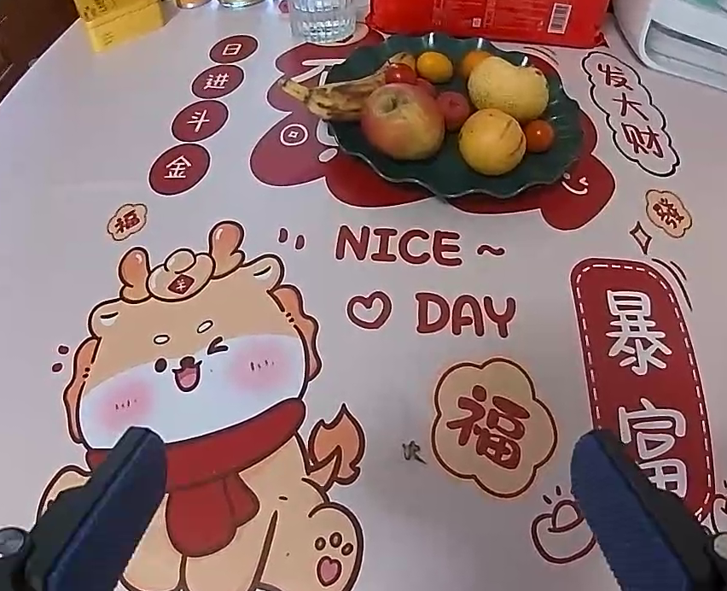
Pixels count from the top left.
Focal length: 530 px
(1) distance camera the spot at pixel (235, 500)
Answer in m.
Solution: The spot at pixel (235, 500) sits about 0.283 metres away.
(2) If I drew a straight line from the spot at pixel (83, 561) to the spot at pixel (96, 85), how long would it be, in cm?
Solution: Roughly 58.1 centimetres.
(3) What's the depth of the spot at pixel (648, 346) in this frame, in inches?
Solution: Looks like 13.3 inches.
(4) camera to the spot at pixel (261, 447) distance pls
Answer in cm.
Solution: Somewhere near 30.1 centimetres.
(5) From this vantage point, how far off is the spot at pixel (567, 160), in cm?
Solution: The depth is 40.8 centimetres.
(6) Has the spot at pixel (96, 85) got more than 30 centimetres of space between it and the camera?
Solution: Yes
